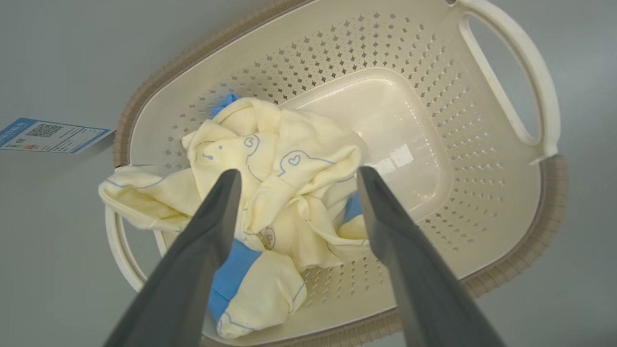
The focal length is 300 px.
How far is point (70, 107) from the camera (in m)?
0.288
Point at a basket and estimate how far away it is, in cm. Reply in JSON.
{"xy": [358, 51], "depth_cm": 28.4}
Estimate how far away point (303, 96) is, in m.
0.327
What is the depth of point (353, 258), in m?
0.244
